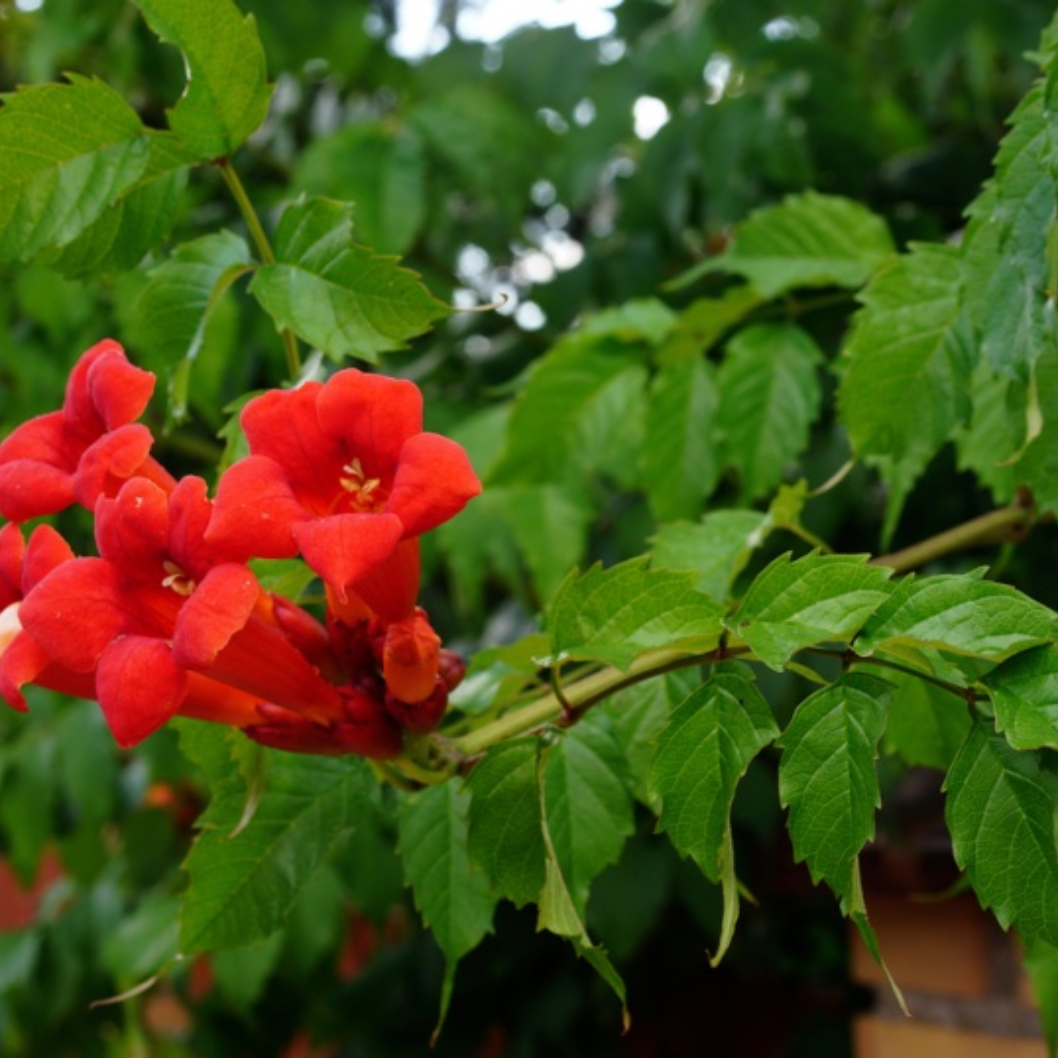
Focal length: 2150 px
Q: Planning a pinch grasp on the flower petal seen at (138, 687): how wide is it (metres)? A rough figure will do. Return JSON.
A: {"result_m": 0.02}
